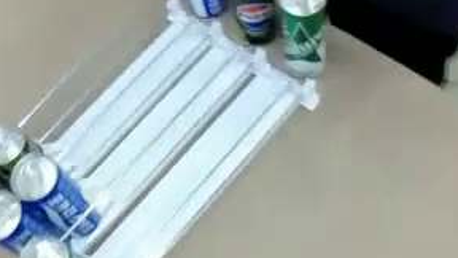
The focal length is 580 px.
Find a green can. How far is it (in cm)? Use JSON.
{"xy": [302, 0], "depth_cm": 60.4}
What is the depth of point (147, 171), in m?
0.696
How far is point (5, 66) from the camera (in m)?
0.817
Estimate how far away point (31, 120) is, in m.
0.768
